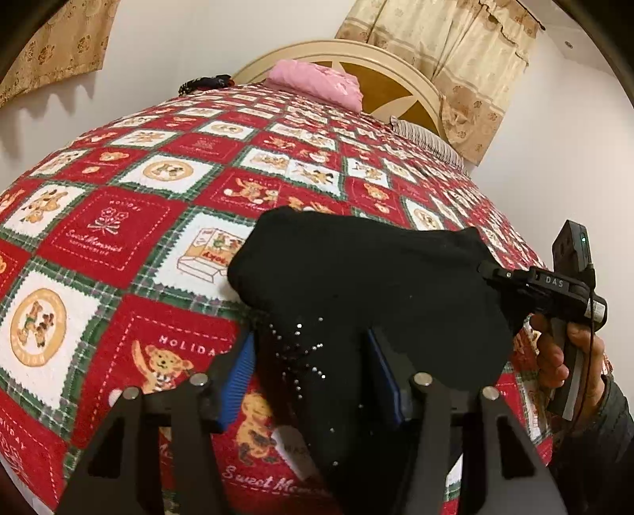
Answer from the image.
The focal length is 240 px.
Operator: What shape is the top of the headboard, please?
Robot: The top of the headboard is a rounded arch.
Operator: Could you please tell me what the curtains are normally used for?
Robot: Curtains are normally used to cover a window, blocking light and giving privacy.
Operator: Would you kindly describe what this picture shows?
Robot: A black piece of fabric with small shiny studs is held up by grippers in front of a bed with a red, white and green teddy bear patterned cover, while a hand holds a black device on the right.
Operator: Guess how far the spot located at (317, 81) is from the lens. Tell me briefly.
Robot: About 102.9 cm from the camera.
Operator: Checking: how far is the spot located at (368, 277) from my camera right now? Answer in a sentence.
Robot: I'd say 13.8 cm.
